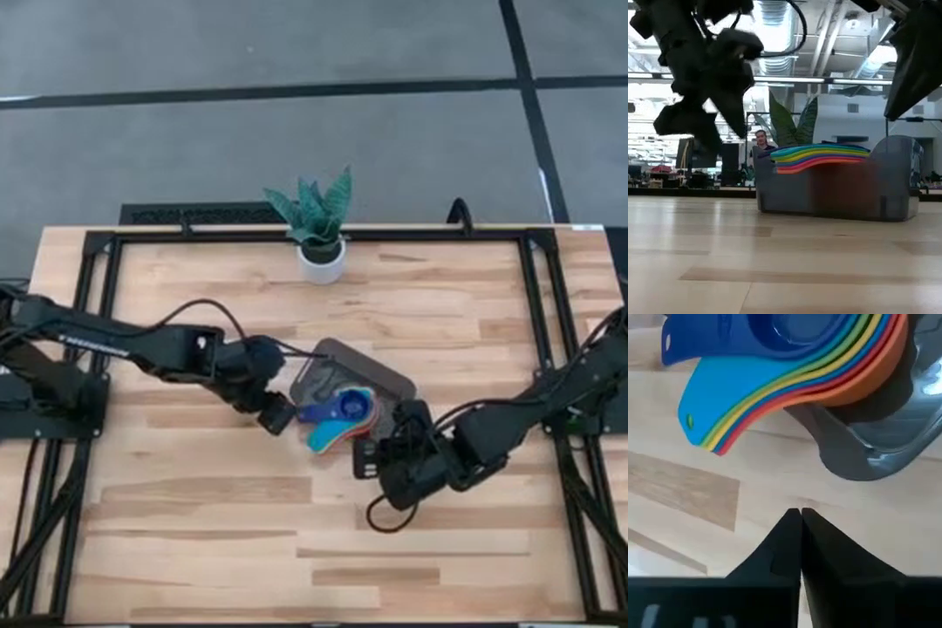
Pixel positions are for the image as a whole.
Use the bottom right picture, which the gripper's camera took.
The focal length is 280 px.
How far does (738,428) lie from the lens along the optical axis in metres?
0.160

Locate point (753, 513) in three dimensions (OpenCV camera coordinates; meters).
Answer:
(-0.027, 0.036, 0.238)

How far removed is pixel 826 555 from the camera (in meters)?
0.069

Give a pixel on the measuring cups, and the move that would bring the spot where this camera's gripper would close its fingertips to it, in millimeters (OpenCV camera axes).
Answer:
[787, 375], offset (-5, -65, 26)

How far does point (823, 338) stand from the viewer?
0.126m

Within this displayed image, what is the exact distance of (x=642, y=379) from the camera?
29.3 centimetres

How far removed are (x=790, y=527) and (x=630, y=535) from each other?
30.7 cm

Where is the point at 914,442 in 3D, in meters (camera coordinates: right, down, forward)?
(0.079, -0.017, 0.175)

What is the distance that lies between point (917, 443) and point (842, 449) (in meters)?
0.047

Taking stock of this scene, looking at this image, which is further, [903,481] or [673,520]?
[673,520]

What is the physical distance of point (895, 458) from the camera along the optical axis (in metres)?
0.181

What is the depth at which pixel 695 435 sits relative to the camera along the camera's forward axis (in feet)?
0.561

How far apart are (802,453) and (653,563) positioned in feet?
0.713

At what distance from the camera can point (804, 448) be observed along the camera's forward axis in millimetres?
211

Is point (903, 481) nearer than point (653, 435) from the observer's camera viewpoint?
Yes

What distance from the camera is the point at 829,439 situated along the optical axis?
0.660ft

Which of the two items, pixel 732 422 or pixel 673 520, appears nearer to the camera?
pixel 732 422

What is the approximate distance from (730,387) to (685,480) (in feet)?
0.492
